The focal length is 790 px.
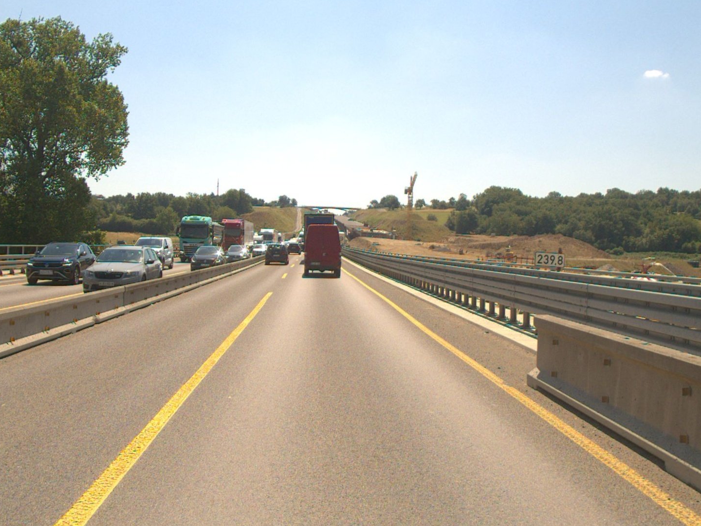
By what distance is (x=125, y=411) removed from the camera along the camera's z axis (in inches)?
286

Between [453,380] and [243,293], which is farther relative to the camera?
[243,293]

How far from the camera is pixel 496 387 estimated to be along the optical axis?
908 cm

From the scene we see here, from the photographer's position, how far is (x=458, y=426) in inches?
277

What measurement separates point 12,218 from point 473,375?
72266 millimetres

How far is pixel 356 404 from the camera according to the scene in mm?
7906

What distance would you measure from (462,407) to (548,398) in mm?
1135

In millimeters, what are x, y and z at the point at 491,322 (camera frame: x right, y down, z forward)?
(2857, 1154, 16149)

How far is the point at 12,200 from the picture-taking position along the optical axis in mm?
75934

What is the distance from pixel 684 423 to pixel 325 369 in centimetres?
511

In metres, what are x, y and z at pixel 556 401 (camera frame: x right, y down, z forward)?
(2.14, 1.37, 8.32)

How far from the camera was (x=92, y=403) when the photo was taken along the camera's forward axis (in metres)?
7.59

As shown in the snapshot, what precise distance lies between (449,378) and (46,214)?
6932 centimetres

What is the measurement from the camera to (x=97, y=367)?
9.79m

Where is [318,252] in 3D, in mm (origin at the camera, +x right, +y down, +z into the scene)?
(-1677, -541, 40494)

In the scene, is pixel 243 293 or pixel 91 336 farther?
pixel 243 293

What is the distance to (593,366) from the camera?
7726 mm

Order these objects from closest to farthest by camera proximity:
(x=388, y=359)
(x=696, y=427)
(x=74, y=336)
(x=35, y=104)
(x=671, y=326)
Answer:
1. (x=696, y=427)
2. (x=671, y=326)
3. (x=388, y=359)
4. (x=74, y=336)
5. (x=35, y=104)

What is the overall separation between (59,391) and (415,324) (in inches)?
364

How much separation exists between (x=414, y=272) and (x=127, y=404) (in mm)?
23640

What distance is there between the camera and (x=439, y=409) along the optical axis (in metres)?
7.73

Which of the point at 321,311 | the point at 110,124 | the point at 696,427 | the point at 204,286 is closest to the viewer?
the point at 696,427

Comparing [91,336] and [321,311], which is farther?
[321,311]
